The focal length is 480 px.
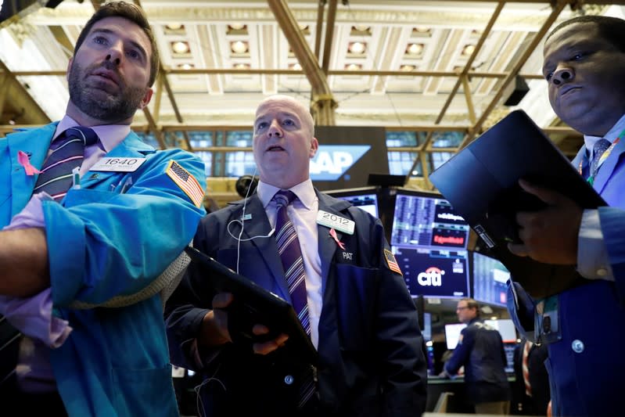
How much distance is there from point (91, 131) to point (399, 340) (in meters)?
1.25

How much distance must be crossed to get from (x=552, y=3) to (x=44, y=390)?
7079mm

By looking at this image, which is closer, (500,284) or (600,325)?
(600,325)

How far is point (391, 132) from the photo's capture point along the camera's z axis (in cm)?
1405

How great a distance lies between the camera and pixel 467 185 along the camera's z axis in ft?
4.51

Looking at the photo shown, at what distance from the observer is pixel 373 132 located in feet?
16.5

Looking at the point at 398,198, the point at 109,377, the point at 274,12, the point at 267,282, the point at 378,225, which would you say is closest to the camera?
the point at 109,377

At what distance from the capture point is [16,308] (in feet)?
3.16

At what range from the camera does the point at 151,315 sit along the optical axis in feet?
4.25

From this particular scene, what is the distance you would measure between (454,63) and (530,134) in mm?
10478

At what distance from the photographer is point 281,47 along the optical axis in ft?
33.0

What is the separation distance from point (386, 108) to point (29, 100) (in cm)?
793

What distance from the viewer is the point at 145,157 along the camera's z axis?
1.45 metres

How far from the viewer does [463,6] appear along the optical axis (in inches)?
319

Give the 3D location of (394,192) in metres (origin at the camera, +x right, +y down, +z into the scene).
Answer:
(0.70, -0.14, 4.07)

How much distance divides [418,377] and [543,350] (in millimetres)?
3285

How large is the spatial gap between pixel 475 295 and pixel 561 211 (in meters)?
4.52

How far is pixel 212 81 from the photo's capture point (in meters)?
11.6

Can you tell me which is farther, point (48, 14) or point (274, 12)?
point (48, 14)

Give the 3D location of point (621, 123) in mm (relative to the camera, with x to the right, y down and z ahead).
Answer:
(953, -263, 1479)

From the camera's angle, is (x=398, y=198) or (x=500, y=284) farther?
(x=500, y=284)

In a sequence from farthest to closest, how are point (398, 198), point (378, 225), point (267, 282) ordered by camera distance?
1. point (398, 198)
2. point (378, 225)
3. point (267, 282)

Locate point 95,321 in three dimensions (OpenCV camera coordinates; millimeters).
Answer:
(-519, 272, 1149)
